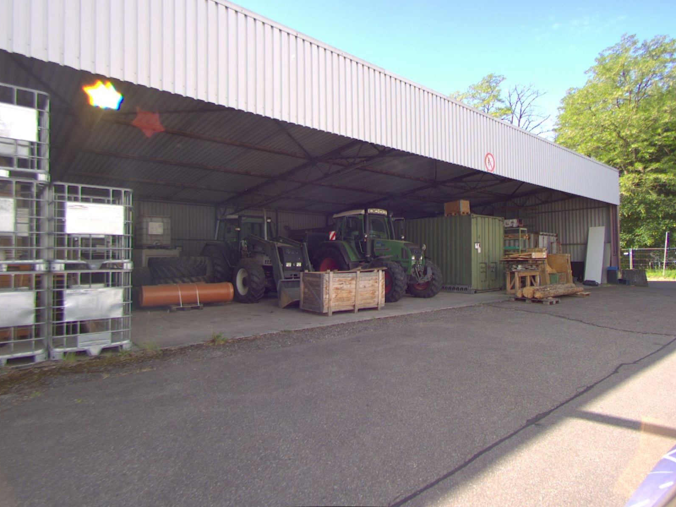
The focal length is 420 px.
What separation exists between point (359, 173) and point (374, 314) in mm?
10268

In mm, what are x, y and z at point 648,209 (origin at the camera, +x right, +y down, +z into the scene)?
(21464, -2904, 28901)

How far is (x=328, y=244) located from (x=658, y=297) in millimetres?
11046

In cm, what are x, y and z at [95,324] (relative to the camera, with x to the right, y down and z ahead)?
(-461, 130, 801)

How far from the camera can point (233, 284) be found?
12.8m

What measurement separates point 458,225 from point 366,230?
4.45 metres

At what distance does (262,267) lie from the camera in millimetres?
13281

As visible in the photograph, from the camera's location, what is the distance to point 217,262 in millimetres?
13782

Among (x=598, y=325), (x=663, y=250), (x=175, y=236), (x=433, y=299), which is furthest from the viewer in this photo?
(x=663, y=250)

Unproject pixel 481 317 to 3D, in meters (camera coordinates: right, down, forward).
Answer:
(3.22, 1.40, 9.47)

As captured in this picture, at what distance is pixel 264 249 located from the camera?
41.3ft

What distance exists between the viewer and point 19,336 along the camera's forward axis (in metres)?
6.97

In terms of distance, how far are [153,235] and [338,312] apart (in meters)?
8.30

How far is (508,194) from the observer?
2527 centimetres

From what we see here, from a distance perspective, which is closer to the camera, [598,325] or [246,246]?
[598,325]

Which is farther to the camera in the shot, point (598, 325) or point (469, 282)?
point (469, 282)

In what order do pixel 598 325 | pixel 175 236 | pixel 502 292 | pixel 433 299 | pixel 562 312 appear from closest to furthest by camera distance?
pixel 598 325, pixel 562 312, pixel 433 299, pixel 502 292, pixel 175 236

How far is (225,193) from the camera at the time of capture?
2064 centimetres

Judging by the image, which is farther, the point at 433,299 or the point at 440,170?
the point at 440,170

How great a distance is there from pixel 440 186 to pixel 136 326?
1570 cm

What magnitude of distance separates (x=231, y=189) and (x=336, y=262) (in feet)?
25.9

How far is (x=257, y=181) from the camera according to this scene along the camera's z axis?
61.7 feet

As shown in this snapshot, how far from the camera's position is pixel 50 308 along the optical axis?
5.93m
